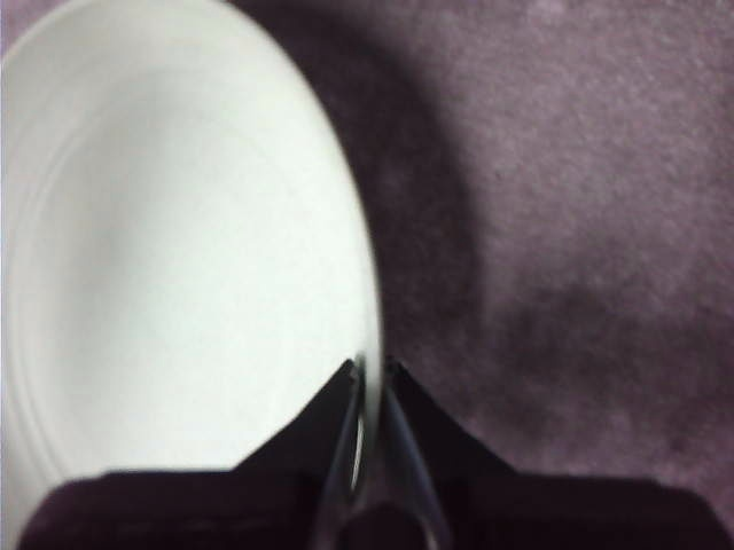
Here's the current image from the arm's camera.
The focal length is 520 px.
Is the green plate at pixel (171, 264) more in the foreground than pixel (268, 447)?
No.
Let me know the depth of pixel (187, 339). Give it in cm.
17.0
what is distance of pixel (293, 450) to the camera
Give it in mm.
86
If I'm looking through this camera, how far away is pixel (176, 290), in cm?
17.2
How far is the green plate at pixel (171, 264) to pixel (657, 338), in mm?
144
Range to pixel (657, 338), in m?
0.112
